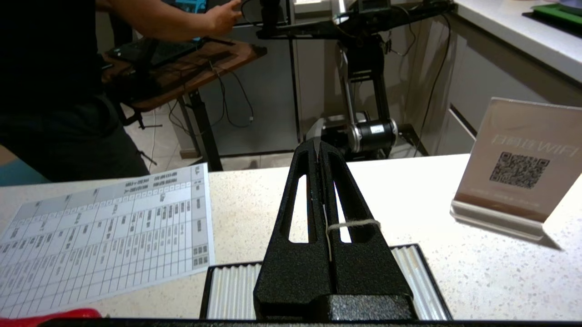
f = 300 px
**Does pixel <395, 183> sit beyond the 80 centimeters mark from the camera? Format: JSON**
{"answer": false}

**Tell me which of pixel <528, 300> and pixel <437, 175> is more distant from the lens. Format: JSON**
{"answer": "pixel <437, 175>"}

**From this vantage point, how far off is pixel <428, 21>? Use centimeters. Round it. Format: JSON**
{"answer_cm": 142}

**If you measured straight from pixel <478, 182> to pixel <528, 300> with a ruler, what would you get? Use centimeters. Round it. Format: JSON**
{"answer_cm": 13}

